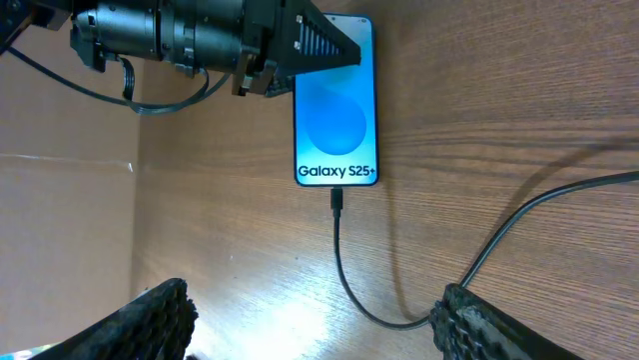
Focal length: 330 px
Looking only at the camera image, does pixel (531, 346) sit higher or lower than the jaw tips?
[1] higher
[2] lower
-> [2] lower
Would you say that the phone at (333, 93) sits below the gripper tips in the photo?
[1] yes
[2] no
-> [2] no
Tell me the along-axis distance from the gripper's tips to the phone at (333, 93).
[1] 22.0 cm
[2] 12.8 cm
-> [1] 22.0 cm
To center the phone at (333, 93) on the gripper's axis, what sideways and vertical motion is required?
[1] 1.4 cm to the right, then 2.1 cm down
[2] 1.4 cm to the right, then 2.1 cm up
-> [2] 1.4 cm to the right, then 2.1 cm up
